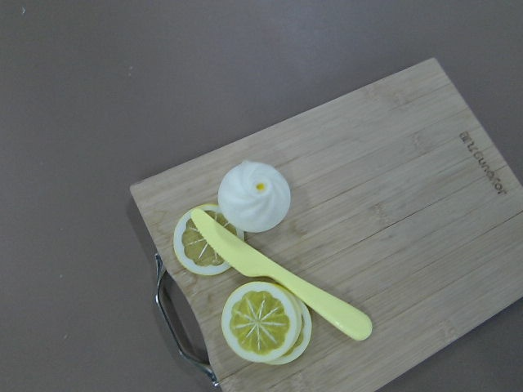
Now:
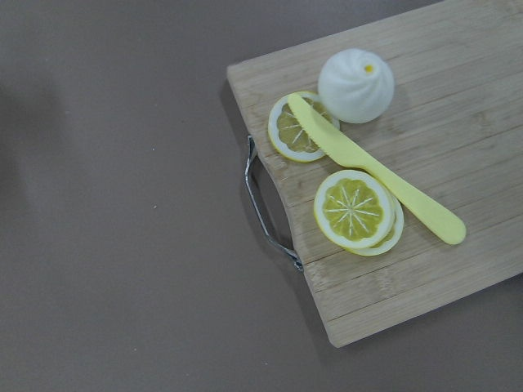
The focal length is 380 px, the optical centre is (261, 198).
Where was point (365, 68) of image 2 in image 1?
[257, 186]
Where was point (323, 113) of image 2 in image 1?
[226, 224]
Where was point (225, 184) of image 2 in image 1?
[138, 304]
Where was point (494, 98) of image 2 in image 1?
[389, 188]
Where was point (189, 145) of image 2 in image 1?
[99, 268]
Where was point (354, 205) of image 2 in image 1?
[260, 317]
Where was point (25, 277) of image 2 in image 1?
out of view
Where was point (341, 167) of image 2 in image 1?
[247, 278]
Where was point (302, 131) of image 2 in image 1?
[207, 245]
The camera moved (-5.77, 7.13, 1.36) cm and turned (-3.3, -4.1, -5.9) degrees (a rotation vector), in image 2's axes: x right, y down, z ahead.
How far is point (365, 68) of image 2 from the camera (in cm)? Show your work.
In image 1: (257, 186)
Lens distortion: small
With the camera's turn undone = (257, 186) rotated by (3.3, 4.1, 5.9) degrees = (287, 165)
Shift in y = 165 − 68 = 97 px
Pixels from centre = 165 − 198 = -33 px
Depth = (focal length × move down − pixels from centre × move ahead) ÷ shift = (380 × 7.13 − (-33) × 1.36) ÷ 97 = (2709.4 − (-44.88)) ÷ 97 = 2754.28 ÷ 97 = 28.4 cm
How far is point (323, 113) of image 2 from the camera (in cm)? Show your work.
In image 1: (226, 224)
Lens distortion: small
With the camera's turn undone = (226, 224) rotated by (3.3, 4.1, 5.9) degrees = (252, 200)
Shift in y = 200 − 113 = 87 px
Pixels from centre = 200 − 198 = 2 px
Depth = (focal length × move down − pixels from centre × move ahead) ÷ shift = (380 × 7.13 − 2 × 1.36) ÷ 87 = (2709.4 − 2.72) ÷ 87 = 2706.68 ÷ 87 = 31.1 cm
